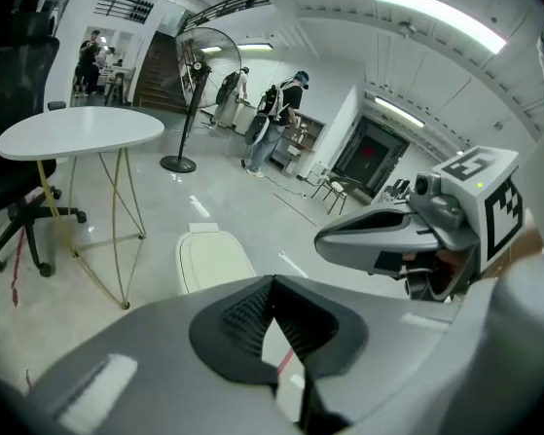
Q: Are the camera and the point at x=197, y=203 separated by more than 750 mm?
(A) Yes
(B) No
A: (A) Yes
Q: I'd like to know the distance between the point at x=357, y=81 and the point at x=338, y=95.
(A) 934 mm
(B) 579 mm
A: (B) 579 mm
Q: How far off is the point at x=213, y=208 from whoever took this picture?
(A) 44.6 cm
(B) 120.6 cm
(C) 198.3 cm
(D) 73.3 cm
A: (B) 120.6 cm
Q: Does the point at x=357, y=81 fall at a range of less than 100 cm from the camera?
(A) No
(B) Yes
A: (A) No
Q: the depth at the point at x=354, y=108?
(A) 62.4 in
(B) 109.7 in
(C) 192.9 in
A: (B) 109.7 in
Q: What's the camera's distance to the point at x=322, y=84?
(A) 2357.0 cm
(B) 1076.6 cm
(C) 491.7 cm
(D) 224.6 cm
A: (D) 224.6 cm
